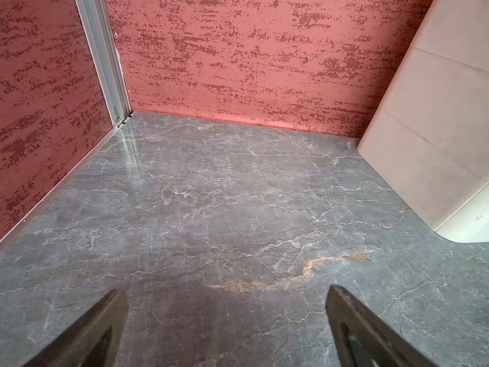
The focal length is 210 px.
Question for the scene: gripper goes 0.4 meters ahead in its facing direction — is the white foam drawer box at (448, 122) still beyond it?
no
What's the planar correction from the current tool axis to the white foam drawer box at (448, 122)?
0.250 meters to the right; 0.034 meters up
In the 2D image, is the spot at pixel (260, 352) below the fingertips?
yes
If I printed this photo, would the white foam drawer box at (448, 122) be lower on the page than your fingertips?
no
